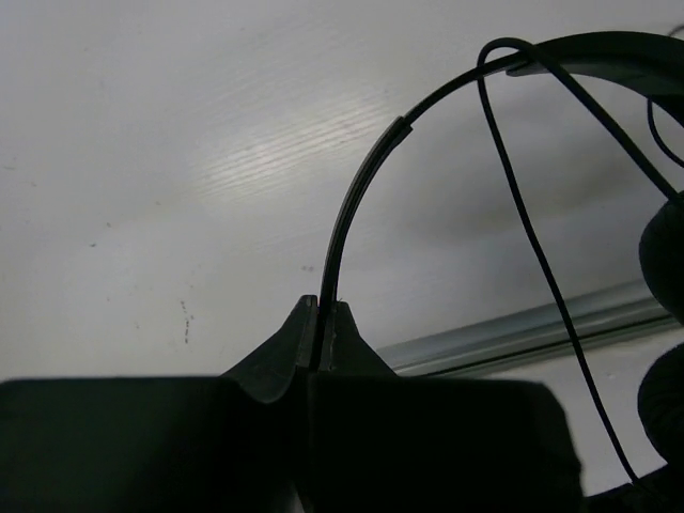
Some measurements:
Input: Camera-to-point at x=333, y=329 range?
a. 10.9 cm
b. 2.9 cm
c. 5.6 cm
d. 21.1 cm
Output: a
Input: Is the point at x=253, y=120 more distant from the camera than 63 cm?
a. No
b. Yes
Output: a
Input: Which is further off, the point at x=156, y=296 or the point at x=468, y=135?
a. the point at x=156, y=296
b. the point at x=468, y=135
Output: a
